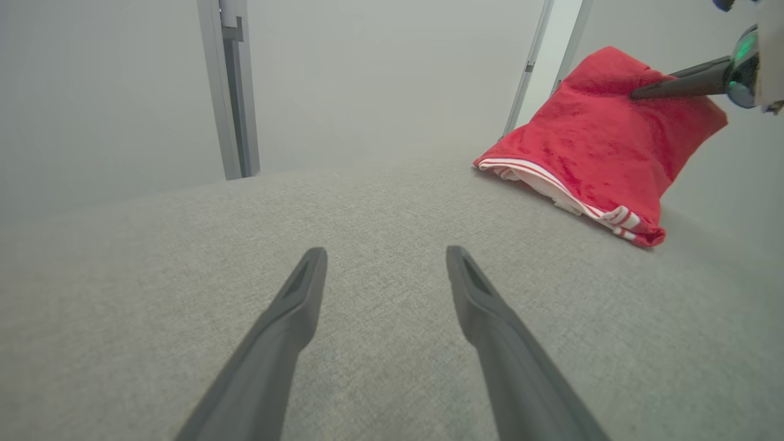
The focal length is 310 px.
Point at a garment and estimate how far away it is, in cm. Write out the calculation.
Location: (619, 169)
Edges: (564, 208), (643, 63)
Apparent span = √((643 − 564)² + (208 − 63)²) = 165 px
Real span ≈ 17.1 cm
Distance from the camera = focal length × real span / apparent span = 310 × 17.1 / 165 = 32.1 cm
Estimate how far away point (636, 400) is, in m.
0.147
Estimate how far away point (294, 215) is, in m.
0.248
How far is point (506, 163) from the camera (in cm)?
36.0
